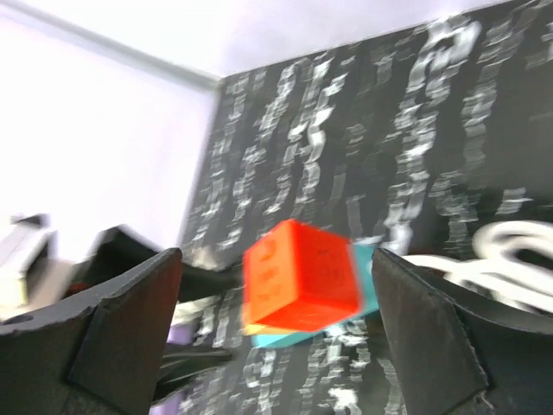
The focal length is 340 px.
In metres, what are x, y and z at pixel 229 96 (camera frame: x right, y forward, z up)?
(-0.097, 0.650, 0.221)

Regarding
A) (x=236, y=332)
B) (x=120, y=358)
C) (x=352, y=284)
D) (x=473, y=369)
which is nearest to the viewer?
(x=473, y=369)

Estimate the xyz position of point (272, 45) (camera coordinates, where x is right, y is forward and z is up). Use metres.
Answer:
(-0.010, 0.449, 0.221)

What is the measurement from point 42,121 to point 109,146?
0.375ft

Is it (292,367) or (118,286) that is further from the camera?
(292,367)

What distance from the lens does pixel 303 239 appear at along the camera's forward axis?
0.231 m

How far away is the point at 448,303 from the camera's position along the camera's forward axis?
0.084 metres

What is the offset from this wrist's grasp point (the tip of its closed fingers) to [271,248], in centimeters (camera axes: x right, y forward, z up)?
(-0.4, 9.4, -0.7)

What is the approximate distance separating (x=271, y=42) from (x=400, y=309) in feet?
1.365

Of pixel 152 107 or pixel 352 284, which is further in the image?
pixel 152 107

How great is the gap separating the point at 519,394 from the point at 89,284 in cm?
28.0

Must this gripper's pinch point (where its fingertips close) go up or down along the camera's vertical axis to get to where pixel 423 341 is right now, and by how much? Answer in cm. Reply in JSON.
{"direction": "down", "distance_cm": 1.8}

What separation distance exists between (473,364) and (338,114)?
318 millimetres

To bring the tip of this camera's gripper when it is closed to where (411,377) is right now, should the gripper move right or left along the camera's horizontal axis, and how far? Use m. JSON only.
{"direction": "right", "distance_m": 0.043}

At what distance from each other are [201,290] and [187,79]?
0.517 meters

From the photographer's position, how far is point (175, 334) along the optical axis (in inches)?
25.45

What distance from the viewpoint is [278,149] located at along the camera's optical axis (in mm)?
450

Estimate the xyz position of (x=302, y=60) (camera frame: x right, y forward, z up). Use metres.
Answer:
(0.030, 0.441, 0.197)

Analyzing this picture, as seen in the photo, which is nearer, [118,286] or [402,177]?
[118,286]

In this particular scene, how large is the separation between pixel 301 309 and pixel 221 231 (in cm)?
35.5

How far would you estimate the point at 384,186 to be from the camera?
287 millimetres

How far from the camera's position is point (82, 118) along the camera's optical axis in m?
0.629

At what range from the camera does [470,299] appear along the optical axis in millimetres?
86

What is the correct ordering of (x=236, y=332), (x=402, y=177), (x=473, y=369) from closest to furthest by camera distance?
1. (x=473, y=369)
2. (x=402, y=177)
3. (x=236, y=332)

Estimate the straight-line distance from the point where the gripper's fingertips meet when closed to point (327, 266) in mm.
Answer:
93

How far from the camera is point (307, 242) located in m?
0.232

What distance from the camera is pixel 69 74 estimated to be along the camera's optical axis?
60.3 centimetres
